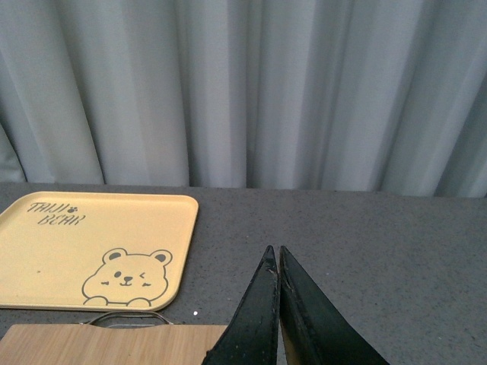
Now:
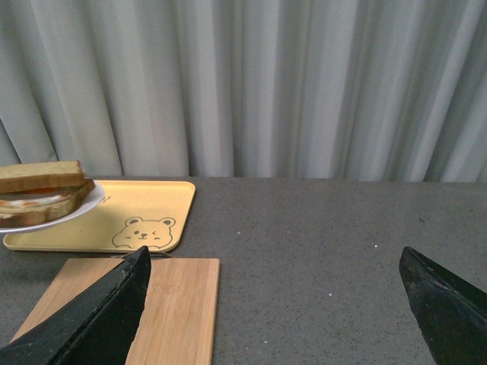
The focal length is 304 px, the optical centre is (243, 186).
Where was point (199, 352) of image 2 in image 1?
out of view
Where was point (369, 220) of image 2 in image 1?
[433, 256]
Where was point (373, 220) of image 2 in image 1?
[438, 255]
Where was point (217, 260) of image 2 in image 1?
hidden
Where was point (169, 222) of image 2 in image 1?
[163, 257]
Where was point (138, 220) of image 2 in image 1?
[120, 254]
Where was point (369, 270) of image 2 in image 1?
[457, 344]
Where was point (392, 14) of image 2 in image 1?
out of view
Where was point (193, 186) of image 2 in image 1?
[195, 202]
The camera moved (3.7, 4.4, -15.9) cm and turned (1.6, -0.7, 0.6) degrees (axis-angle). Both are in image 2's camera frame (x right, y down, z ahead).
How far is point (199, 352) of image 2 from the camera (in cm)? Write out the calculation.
Match in image 1: out of view, so can't triangulate
Depth ≈ 33.5 cm
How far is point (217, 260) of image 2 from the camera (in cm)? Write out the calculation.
Match in image 1: hidden, so can't triangulate
Depth ≈ 46.9 cm
